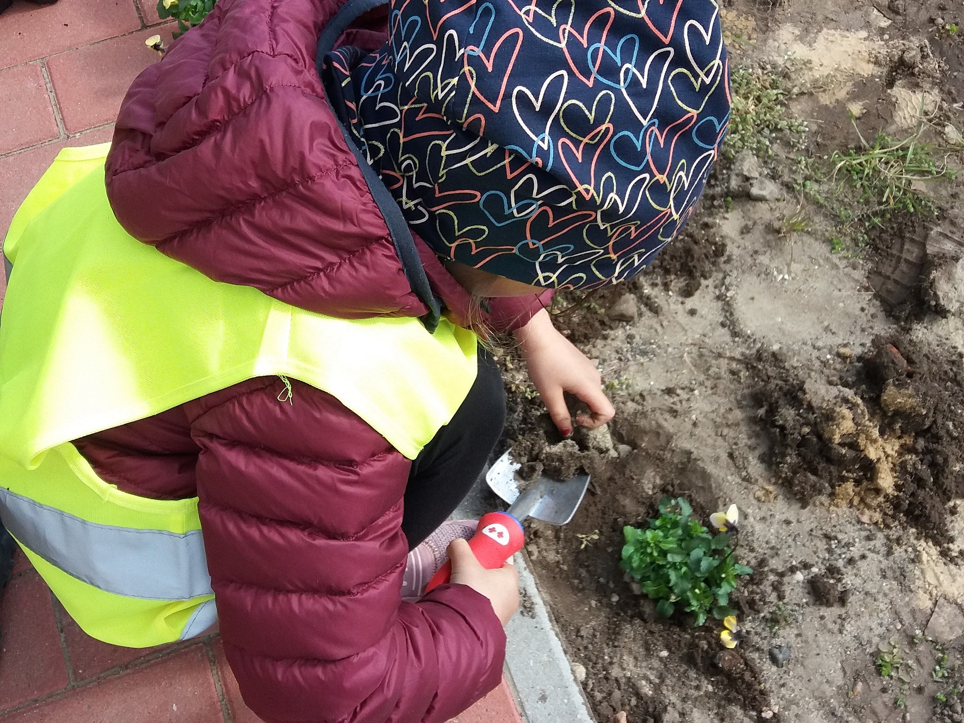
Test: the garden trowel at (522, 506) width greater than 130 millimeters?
no
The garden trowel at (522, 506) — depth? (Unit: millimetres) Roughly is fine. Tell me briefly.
Maybe 869 millimeters.
